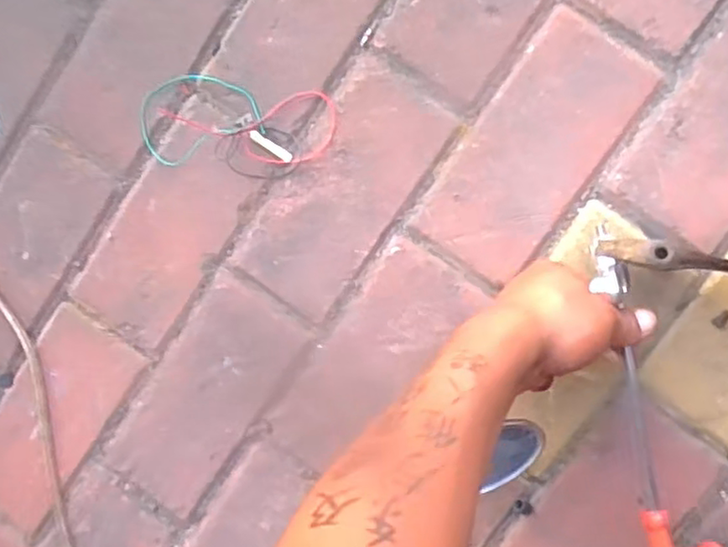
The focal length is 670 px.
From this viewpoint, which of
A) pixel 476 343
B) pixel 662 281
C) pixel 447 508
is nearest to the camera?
pixel 447 508

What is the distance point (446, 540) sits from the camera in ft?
0.894

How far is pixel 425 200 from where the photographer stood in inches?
19.78

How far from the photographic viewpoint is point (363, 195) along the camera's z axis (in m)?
0.509

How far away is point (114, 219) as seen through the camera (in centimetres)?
54.9

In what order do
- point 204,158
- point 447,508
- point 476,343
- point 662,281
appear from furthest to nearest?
point 204,158, point 662,281, point 476,343, point 447,508

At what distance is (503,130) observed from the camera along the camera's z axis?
1.617 ft

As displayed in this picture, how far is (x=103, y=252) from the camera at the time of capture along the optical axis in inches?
21.73

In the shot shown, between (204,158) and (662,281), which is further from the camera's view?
(204,158)

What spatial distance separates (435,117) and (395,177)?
5.3cm

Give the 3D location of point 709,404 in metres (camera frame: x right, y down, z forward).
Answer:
(0.245, 0.093, 0.477)

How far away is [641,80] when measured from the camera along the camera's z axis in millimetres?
476

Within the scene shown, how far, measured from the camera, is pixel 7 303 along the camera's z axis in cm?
56.1

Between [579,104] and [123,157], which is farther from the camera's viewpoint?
[123,157]

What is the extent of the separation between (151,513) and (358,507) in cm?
35.6

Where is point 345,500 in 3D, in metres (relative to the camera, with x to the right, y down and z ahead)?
(-0.007, 0.089, 0.264)

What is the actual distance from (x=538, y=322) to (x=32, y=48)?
1.502ft

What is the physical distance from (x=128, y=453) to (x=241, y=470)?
0.101m

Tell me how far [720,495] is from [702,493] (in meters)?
0.012

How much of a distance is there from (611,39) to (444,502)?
1.173 ft

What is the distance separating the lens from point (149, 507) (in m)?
0.552

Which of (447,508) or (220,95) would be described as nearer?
(447,508)

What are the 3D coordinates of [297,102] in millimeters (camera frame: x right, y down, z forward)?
(-51, -131, 515)
